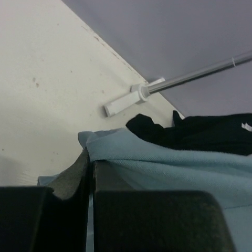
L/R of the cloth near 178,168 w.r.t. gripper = Right
